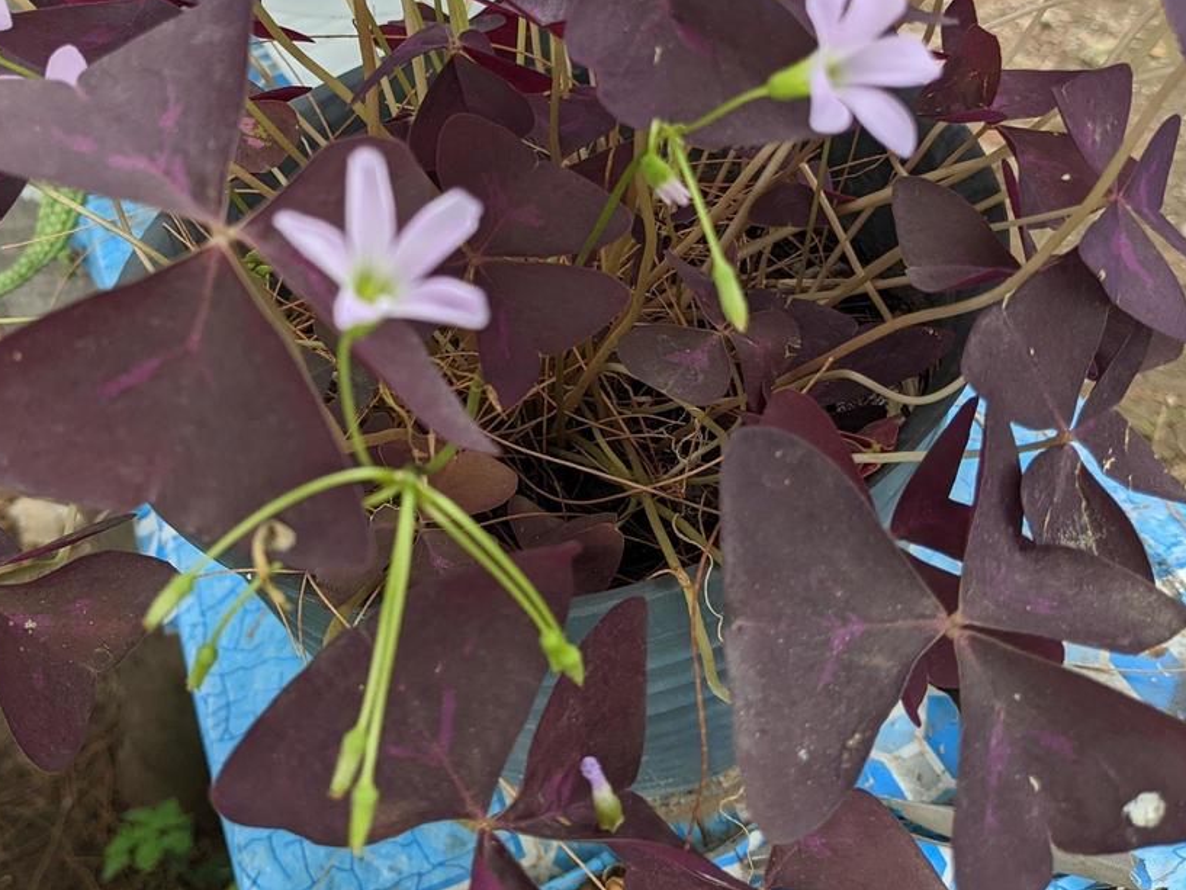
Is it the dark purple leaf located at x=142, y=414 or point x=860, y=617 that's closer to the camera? The dark purple leaf located at x=142, y=414
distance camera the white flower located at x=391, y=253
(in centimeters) 18.1 cm
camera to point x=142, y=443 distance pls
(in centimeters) 19.2 cm
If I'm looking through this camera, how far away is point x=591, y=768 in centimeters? 23.6 cm
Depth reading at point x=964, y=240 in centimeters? 26.9 cm
